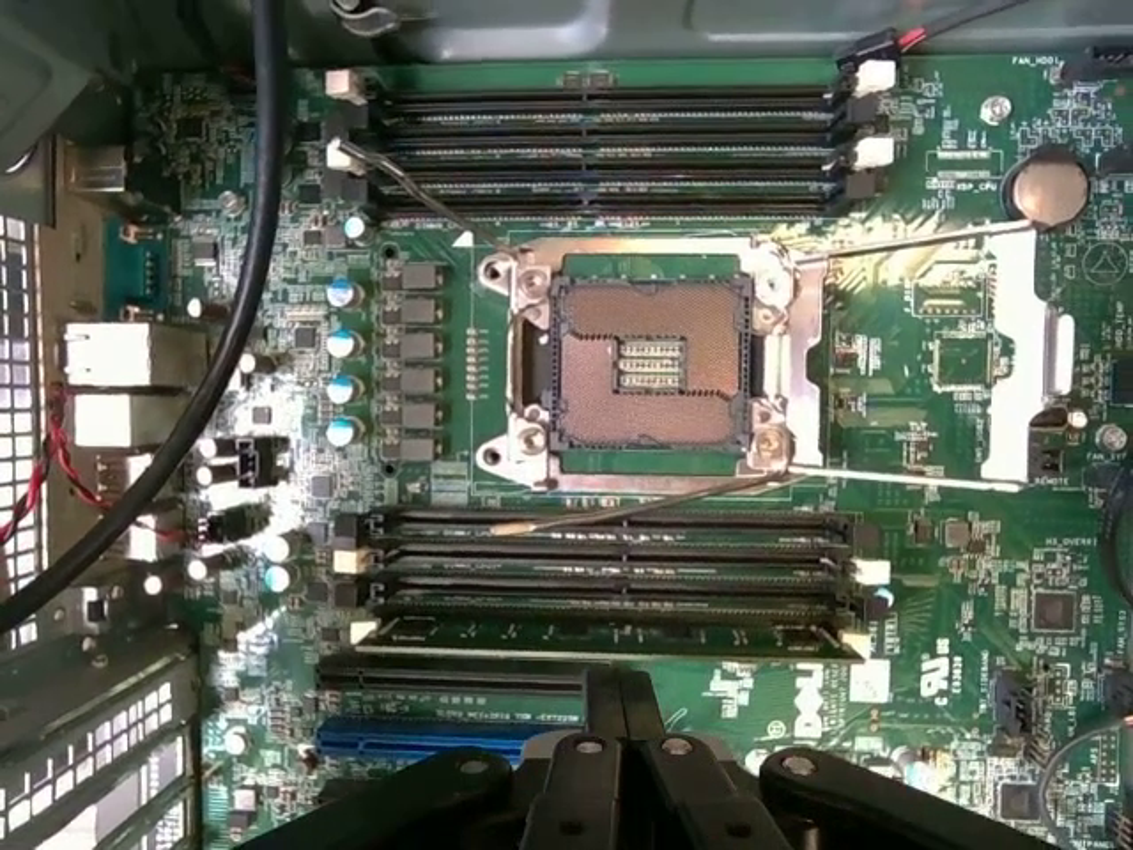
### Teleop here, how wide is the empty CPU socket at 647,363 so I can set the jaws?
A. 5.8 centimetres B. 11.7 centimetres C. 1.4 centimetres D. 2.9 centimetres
A

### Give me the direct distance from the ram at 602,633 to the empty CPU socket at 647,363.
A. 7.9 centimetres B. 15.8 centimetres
A

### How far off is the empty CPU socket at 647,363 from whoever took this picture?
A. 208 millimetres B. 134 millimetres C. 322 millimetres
A

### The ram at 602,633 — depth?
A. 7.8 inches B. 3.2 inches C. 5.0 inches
A

